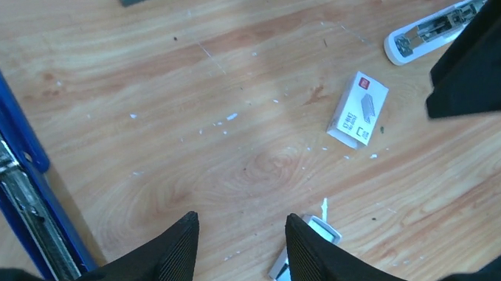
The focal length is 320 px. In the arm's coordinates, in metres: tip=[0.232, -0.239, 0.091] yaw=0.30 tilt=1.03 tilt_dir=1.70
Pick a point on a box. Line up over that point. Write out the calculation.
Box: at (361, 102)
Where the gripper would land: (210, 220)
Error right in the picture: about 0.114 m
Error up in the picture: about 0.095 m
Picture right, in the arm's axes = (cos(yaw), sin(yaw)) = (cos(0.30), sin(0.30)) = (0.955, 0.296)
Picture up, in the arm's axes = (-sin(yaw), cos(yaw)) = (-0.296, 0.955)
Move = error right * picture right + error up * picture up = 0.114 * (0.955, 0.296) + 0.095 * (-0.296, 0.955) = (0.081, 0.124) m
Goal = tip + move = (0.232, -0.239) + (0.081, 0.124) = (0.313, -0.115) m
Length of the move = sqrt(0.081^2 + 0.124^2) = 0.148 m
Lined up before the move (within 0.02 m)? 0.148 >= 0.02, so no
